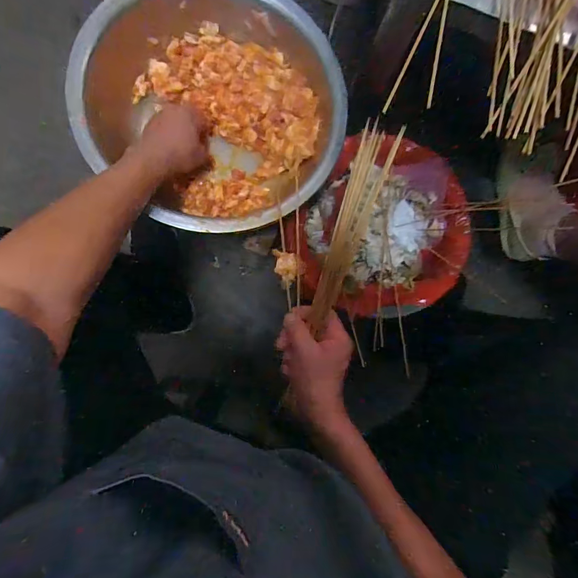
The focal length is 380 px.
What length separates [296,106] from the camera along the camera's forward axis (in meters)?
0.515

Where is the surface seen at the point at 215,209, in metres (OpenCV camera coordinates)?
(-0.099, -0.108, 0.514)

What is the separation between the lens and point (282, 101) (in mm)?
516

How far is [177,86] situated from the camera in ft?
1.739

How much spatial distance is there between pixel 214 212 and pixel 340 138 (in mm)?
187

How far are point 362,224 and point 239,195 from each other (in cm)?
19.5

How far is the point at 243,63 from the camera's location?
0.538 m

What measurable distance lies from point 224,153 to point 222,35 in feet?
0.509

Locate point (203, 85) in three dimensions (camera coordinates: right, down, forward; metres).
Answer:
(-0.118, -0.282, 0.530)

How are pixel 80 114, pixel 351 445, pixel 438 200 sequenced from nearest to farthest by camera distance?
pixel 351 445 < pixel 80 114 < pixel 438 200

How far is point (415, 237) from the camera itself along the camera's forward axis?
0.592m

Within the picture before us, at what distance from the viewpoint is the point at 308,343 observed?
405mm

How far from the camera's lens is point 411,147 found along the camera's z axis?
1.872 ft

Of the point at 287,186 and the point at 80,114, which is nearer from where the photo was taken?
the point at 80,114

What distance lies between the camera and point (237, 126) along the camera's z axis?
1.755 feet

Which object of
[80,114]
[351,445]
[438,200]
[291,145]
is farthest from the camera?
[438,200]

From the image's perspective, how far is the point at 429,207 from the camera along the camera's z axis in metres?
0.590

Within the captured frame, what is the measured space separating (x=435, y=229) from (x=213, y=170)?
0.348m

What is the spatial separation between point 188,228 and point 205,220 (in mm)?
22

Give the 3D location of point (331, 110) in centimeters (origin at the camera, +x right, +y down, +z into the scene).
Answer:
(5.4, -22.8, 48.7)

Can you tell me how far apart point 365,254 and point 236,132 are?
26.3cm

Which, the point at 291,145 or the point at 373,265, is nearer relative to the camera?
the point at 291,145

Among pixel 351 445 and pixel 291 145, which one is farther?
pixel 291 145
